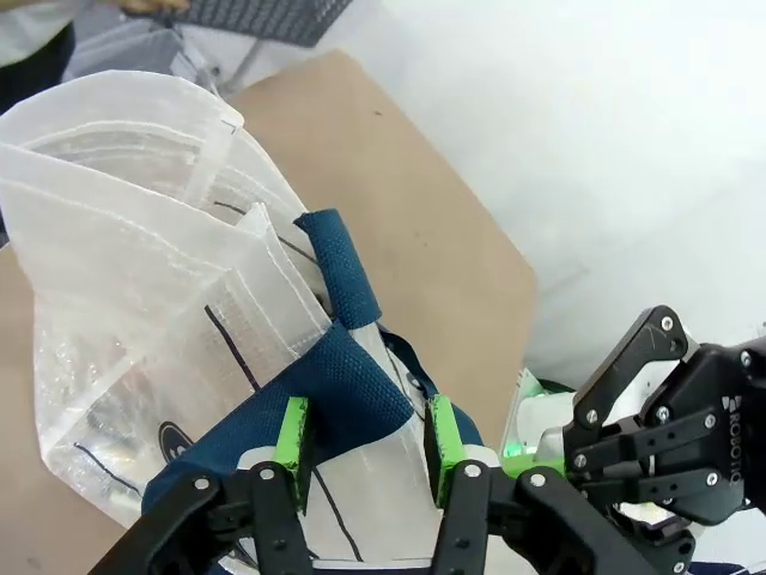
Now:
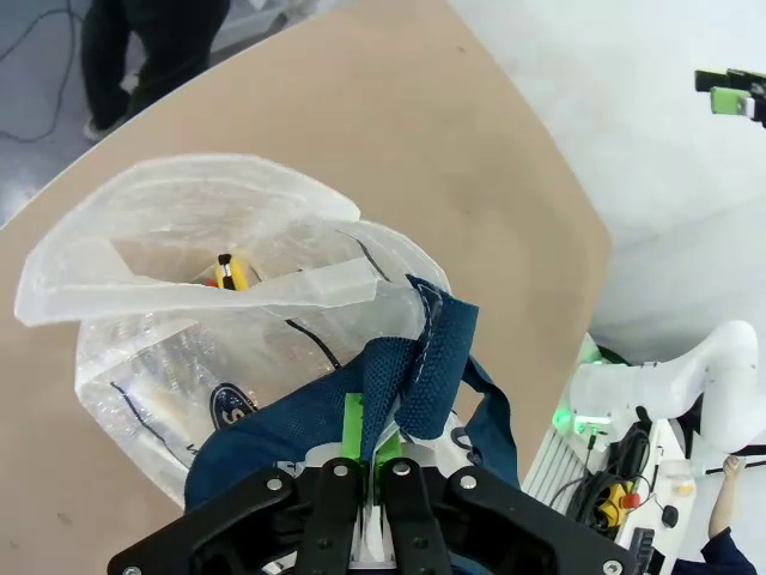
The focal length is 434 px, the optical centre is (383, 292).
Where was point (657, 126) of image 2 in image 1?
[572, 164]
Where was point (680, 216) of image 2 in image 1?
[604, 246]
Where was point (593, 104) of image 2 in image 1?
[508, 153]
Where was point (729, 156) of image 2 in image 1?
[644, 180]
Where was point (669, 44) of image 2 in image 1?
[575, 85]
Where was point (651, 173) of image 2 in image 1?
[571, 210]
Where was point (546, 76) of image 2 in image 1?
[461, 132]
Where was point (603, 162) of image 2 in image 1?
[524, 207]
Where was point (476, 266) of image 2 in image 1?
[406, 308]
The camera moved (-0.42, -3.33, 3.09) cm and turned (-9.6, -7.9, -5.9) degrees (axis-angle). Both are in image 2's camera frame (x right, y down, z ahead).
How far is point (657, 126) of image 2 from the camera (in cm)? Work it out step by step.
In image 1: (572, 164)
Lens distortion: too large to triangulate
Depth by eye ≈ 95.5 cm
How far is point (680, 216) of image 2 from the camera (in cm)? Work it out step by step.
In image 1: (604, 246)
Lens distortion: too large to triangulate
Depth by eye ≈ 108.1 cm
